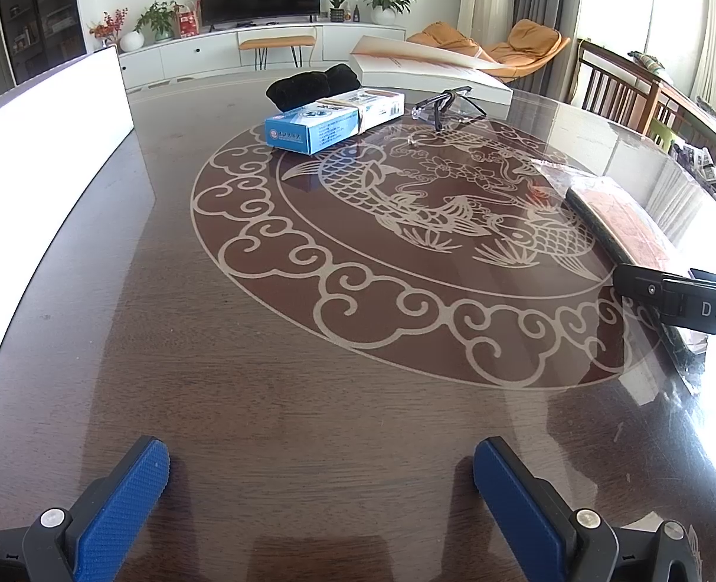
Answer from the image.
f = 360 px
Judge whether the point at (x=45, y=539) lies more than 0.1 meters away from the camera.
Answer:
No
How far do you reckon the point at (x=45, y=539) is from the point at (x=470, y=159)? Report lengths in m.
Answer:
0.314
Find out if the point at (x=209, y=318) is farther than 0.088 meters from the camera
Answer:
Yes
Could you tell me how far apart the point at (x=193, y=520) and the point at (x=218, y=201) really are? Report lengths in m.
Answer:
0.173
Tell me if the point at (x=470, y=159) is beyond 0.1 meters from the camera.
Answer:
Yes
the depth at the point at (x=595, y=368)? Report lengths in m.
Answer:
0.140
